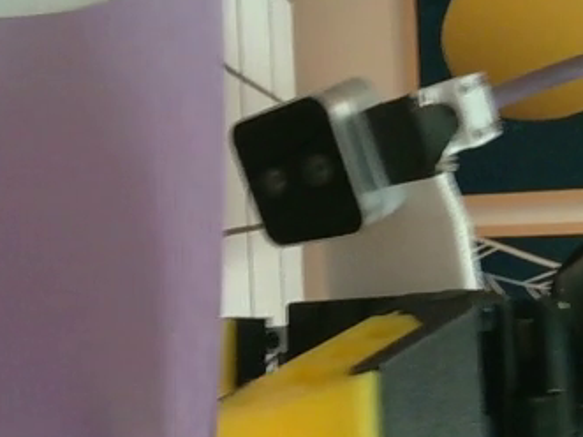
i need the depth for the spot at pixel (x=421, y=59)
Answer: about 72.0 cm
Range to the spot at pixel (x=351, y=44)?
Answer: about 72.5 cm
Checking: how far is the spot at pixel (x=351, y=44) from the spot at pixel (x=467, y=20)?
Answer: about 11.3 cm
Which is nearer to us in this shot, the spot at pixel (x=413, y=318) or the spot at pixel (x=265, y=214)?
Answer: the spot at pixel (x=413, y=318)
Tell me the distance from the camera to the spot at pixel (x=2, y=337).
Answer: about 18.9 cm
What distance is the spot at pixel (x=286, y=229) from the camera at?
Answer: about 21.6 cm
